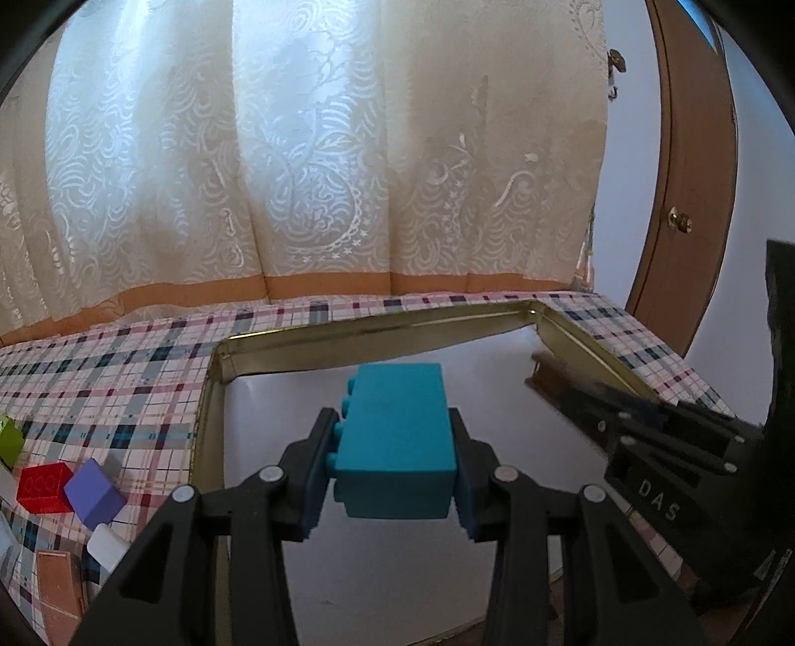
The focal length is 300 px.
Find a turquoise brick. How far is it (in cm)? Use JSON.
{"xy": [393, 465], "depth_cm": 8.8}
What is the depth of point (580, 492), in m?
0.07
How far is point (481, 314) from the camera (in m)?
0.27
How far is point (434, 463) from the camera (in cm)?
8.8
